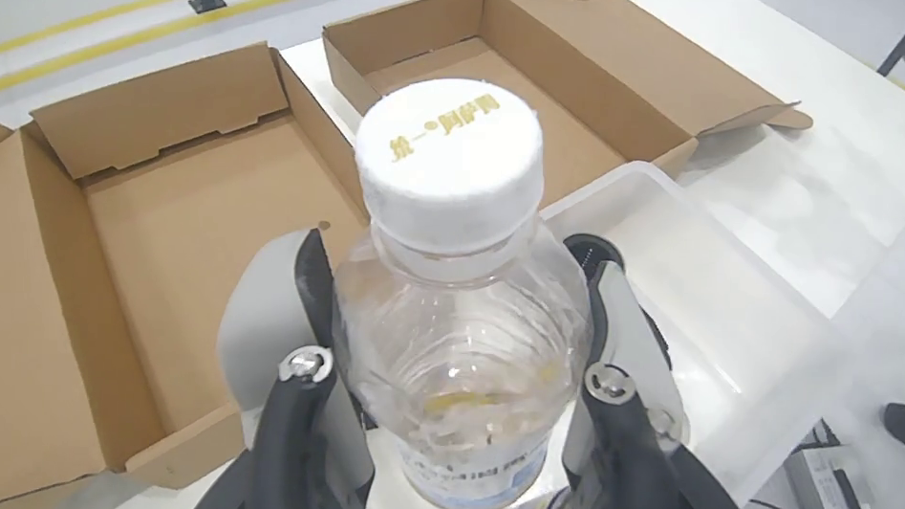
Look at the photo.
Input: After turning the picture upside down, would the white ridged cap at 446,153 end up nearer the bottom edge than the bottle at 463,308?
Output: yes
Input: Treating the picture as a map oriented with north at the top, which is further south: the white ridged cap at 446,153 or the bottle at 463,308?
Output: the bottle
